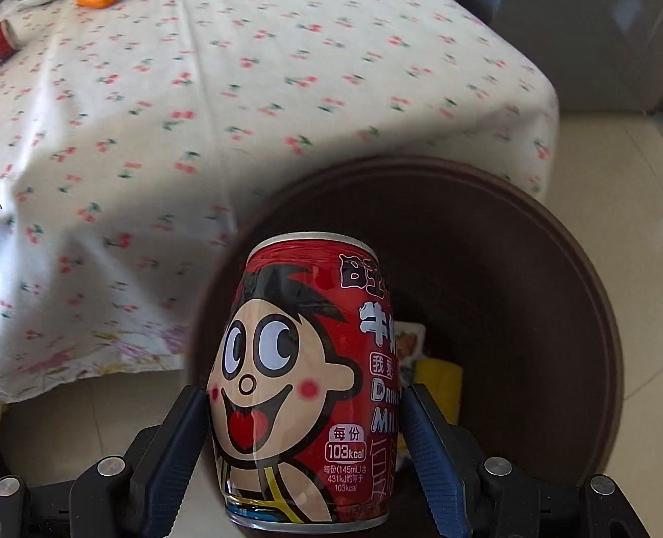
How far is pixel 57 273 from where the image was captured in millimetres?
160

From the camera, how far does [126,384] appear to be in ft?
1.38

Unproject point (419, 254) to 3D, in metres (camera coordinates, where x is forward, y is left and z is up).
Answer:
(0.280, -0.069, 0.012)

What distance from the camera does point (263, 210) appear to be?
0.615 feet

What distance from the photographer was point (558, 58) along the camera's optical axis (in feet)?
1.42

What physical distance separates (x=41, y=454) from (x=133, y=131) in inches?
20.18

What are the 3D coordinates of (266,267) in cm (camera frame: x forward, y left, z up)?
(9.8, 1.8, 0.0)

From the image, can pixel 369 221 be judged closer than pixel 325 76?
No

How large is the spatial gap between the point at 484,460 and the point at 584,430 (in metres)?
0.16

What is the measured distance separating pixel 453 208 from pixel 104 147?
211 millimetres

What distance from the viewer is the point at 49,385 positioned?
26.8 cm

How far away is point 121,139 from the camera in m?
0.16

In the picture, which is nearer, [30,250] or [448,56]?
[30,250]

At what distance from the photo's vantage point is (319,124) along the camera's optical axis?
0.583 ft

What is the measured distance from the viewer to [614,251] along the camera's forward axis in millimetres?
486

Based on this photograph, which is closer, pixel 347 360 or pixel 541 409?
pixel 347 360

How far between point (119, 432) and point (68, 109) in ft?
1.35
